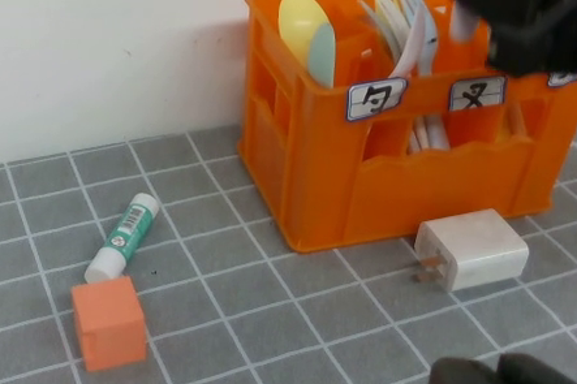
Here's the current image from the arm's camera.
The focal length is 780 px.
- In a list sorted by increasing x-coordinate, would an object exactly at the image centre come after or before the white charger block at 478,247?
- Before
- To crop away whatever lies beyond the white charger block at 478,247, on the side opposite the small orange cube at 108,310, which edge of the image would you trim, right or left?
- Right
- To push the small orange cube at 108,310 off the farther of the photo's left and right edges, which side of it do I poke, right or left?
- Left
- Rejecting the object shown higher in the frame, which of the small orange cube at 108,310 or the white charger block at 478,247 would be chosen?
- The small orange cube
